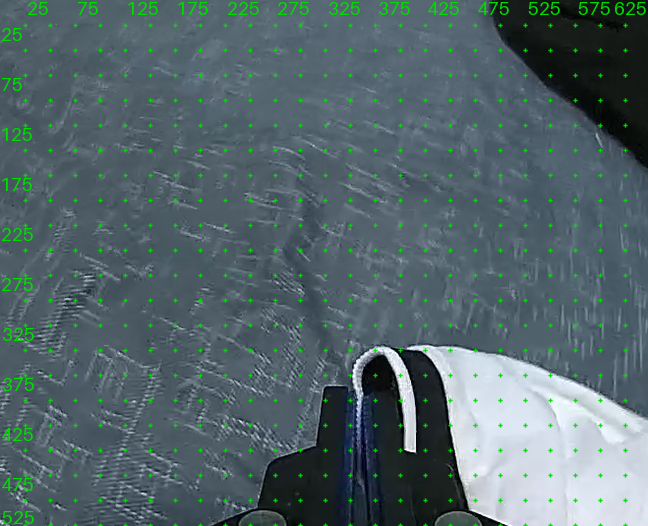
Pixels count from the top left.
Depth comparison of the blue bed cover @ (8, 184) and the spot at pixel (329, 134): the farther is the spot at pixel (329, 134).
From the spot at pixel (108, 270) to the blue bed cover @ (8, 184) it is 62 millimeters.
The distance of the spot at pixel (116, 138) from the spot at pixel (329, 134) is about 94 millimeters.
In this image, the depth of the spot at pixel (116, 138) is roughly 245 millimeters.
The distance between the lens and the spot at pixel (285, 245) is 230 millimeters.
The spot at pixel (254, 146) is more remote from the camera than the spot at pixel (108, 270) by 50 millimeters.
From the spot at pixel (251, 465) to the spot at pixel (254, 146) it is 138 millimeters.
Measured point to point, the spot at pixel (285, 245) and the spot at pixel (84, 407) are 96 millimeters apart.
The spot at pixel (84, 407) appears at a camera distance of 177 millimeters.
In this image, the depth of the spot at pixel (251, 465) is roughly 177 millimeters.
